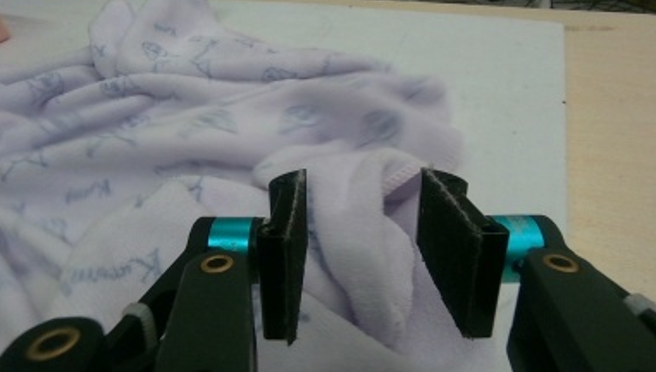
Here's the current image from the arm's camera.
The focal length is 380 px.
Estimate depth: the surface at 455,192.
9 centimeters
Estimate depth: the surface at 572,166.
23 centimeters
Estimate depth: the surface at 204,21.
35 centimeters
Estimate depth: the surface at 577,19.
36 centimeters
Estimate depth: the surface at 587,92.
28 centimeters
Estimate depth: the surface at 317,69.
27 centimeters
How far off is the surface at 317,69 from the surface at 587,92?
21 centimeters
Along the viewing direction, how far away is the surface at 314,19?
37 centimeters
